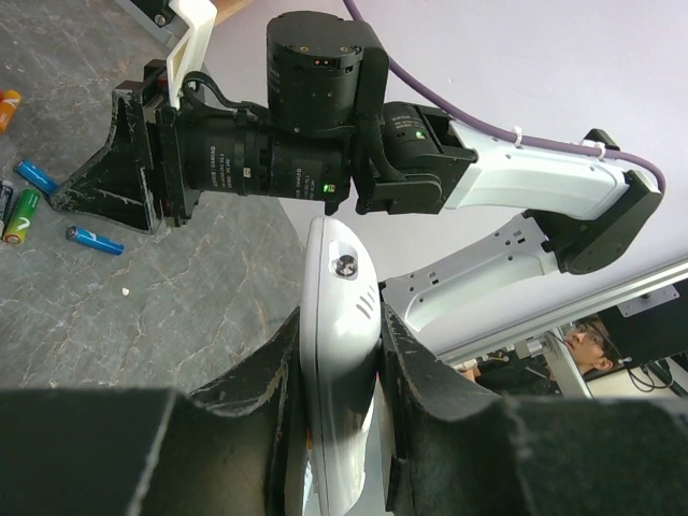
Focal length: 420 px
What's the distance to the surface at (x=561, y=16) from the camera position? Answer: roughly 678 mm
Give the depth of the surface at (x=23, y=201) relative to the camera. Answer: roughly 274 mm
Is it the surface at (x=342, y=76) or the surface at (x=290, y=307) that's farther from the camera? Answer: the surface at (x=290, y=307)
